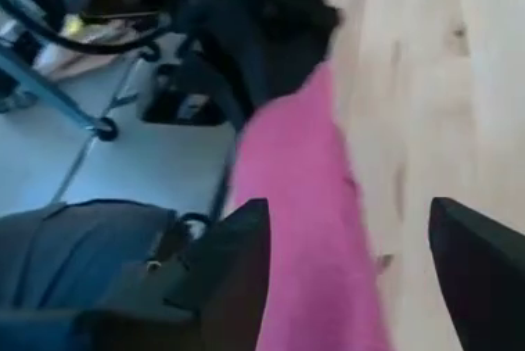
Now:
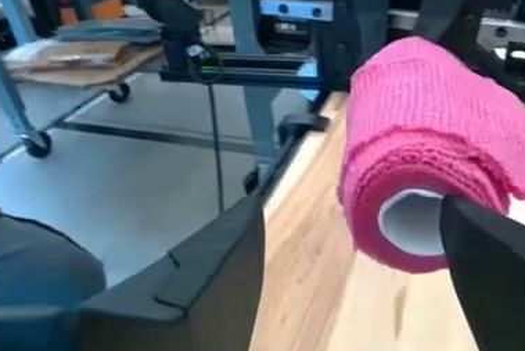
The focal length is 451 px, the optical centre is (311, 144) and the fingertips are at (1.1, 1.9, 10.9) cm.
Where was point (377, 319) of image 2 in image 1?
[379, 202]
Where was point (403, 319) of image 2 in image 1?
[405, 196]
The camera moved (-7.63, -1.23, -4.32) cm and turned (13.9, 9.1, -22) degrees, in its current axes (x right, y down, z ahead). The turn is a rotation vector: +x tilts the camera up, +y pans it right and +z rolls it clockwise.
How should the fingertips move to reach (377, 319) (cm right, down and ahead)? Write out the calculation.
Match in image 1: (379, 202)
Lens distortion: small
Without the rotation = (379, 202) rotated by (-13.9, -9.1, 22) degrees = (260, 325)
Disparity in x = 260 − 377 = -117 px
Pixels from centre = 260 − 311 = -51 px
Depth = (focal length × move right − pixels from centre × move ahead) ÷ disparity = (451 × (-7.63) − (-51) × (-4.32)) ÷ (-117) = (-3441.13 − 220.32) ÷ (-117) = -3661.45 ÷ (-117) = 31.3 cm
Right of the camera = (x − centre x) × depth ÷ focal length = (377 − 311) × 31.3 ÷ 451 = 4.6 cm
Down from the camera = (y − centre y) × depth ÷ focal length = (319 − 144) × 31.3 ÷ 451 = 12.1 cm
Offset = (right, down, depth) − fingertips = (4.6, 12.1, 31.3) − (1.1, 1.9, 10.9) = (3.5, 10.2, 20.4) cm
If I closed now, would that point be between the fingertips? no
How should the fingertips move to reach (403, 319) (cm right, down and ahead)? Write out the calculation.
Match in image 1: (405, 196)
Lens distortion: small
Without the rotation = (405, 196) rotated by (-13.9, -9.1, 22) degrees = (288, 328)
Disparity in x = 288 − 403 = -115 px
Pixels from centre = 288 − 311 = -23 px
Depth = (focal length × move right − pixels from centre × move ahead) ÷ disparity = (451 × (-7.63) − (-23) × (-4.32)) ÷ (-115) = (-3441.13 − 99.36) ÷ (-115) = -3540.49 ÷ (-115) = 30.8 cm
Right of the camera ≈ 6.4 cm
Down from the camera ≈ 12.1 cm
Offset = (right, down, depth) − fingertips = (6.4, 12.1, 30.8) − (1.1, 1.9, 10.9) = (5.3, 10.2, 19.9) cm
If I closed now, would that point be between the fingertips? no
